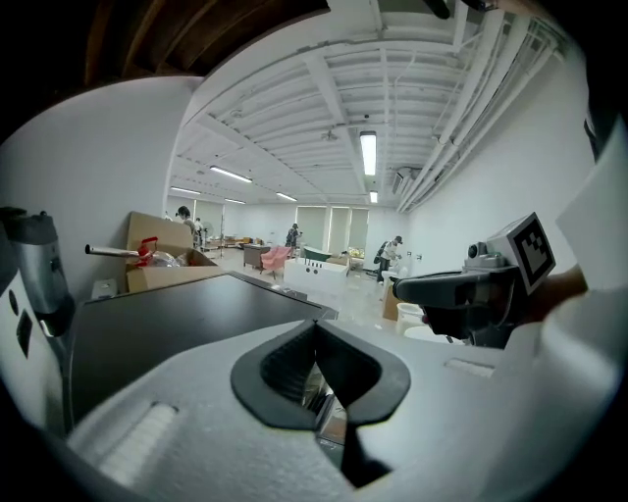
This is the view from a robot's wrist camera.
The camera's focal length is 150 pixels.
Measured from the camera, the spot at 242,150 is two hundred fifty-one centimetres away.
Between the spot at 308,123 and the spot at 359,258, the one that comes first in depth is the spot at 308,123.
From the camera, the spot at 208,270 is more distant than the spot at 435,289 by sixty-one centimetres.
